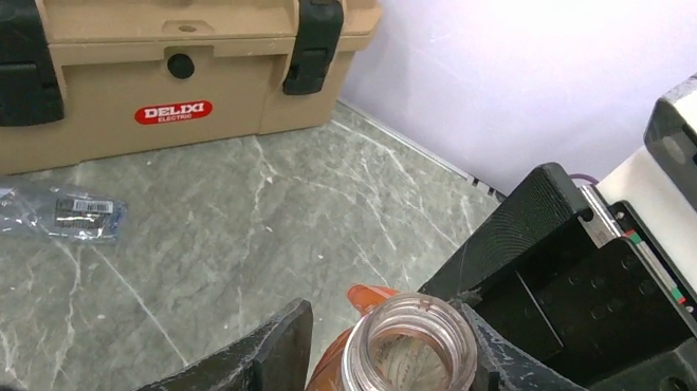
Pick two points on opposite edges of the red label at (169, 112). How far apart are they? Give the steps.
Real size: about 7.7 cm
Opposite edges: (135, 117), (212, 108)
Apparent size = sqrt((212 - 135)^2 + (117 - 108)^2) = 78 px
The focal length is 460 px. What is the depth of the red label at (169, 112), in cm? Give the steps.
Distance = focal length * real size / apparent size = 460 * 7.7 / 78 = 45.4 cm
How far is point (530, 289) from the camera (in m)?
0.191
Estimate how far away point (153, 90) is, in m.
0.442
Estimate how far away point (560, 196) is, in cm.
15.6
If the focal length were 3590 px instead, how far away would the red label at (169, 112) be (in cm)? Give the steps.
Distance = focal length * real size / apparent size = 3590 * 7.7 / 78 = 354.4 cm
